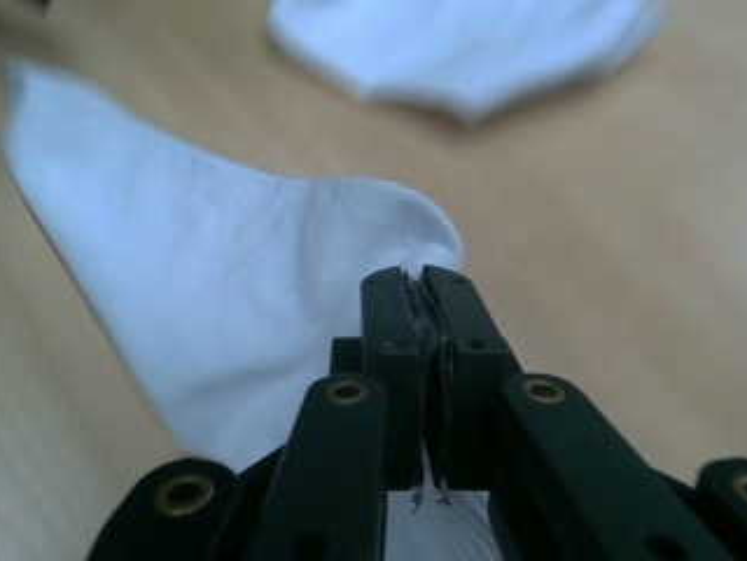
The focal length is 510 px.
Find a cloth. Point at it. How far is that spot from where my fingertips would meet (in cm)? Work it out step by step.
Where the fingertips would meet: at (408, 309), depth: about 11.2 cm
Cloth: at (461, 57), depth: about 19.1 cm
Forward = object depth - fingertip depth = 19.1 - 11.2 = 7.9 cm
Right of the fingertips: about 2.6 cm
Down from the fingertips: about -9.0 cm
Distance = sqrt(forward^2 + right^2 + down^2) = sqrt(7.9^2 + 2.6^2 + (-9.0)^2) = 12.3 cm
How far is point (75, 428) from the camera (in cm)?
13.9
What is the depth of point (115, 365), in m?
0.145
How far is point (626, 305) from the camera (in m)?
0.158
